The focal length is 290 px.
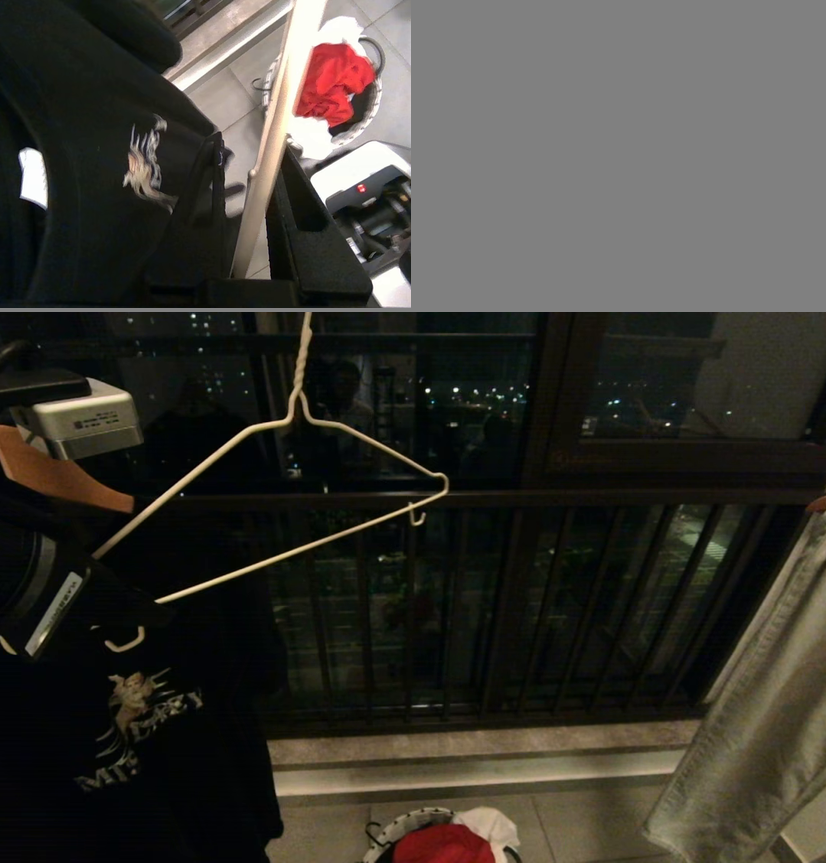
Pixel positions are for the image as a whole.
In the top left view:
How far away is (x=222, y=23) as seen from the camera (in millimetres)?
1075

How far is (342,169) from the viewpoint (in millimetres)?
980

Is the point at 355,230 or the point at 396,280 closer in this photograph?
the point at 396,280

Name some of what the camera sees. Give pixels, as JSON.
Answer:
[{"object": "pale bar", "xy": [275, 123]}]

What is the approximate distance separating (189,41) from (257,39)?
0.346 meters

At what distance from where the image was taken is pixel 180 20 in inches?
41.66

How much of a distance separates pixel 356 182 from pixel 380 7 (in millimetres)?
770

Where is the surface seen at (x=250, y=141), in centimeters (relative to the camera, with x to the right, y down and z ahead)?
(19.9, -5.7, 130.6)

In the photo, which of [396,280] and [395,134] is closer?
[396,280]

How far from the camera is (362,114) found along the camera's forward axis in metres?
0.924

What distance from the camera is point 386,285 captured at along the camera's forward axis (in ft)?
1.389

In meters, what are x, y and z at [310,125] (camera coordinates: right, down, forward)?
(0.333, -0.091, 0.926)

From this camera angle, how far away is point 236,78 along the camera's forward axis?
131.8 cm

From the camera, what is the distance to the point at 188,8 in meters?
1.033

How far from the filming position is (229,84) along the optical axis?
1.326 metres

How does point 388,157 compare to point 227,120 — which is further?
point 227,120

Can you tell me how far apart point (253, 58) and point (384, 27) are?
54.6 cm

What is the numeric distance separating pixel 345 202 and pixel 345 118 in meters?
0.297
